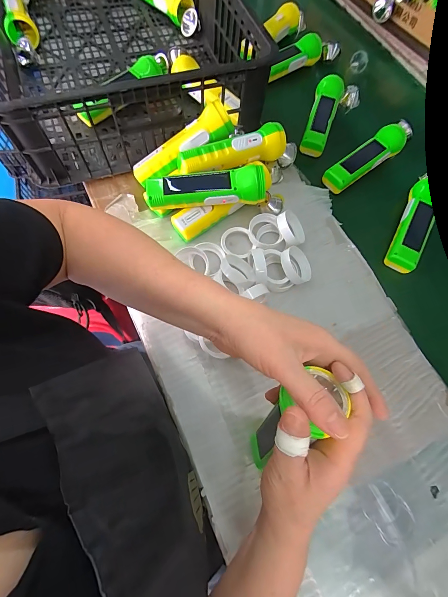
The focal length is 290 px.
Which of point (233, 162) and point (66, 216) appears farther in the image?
point (233, 162)

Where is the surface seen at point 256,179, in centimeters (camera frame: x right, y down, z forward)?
(4.2, -15.5, 37.8)

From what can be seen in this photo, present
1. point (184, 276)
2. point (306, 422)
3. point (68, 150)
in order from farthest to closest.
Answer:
1. point (68, 150)
2. point (184, 276)
3. point (306, 422)

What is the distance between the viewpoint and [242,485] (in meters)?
0.323

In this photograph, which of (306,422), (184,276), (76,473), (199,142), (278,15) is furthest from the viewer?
(278,15)

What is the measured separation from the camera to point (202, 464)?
33.1cm

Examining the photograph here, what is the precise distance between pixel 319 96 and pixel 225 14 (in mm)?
194

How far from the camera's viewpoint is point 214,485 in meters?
0.325

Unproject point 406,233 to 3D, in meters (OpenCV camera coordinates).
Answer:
(0.260, -0.092, 0.413)

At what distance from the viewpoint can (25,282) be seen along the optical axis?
0.207 m

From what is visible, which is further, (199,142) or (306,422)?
(199,142)

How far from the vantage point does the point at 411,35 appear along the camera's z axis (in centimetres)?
53.3

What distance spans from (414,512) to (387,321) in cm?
21.8

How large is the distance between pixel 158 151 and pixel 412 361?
45.4 centimetres

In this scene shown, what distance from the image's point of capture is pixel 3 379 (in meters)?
0.168

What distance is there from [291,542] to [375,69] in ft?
2.650

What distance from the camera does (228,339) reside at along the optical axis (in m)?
0.228

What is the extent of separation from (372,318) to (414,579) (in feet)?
0.910

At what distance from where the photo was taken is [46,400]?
0.581 ft

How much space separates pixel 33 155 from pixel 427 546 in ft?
2.195

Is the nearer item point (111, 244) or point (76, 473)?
point (76, 473)

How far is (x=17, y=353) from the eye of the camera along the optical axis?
18.6 cm

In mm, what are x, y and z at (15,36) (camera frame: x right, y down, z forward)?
(-359, -450, 496)
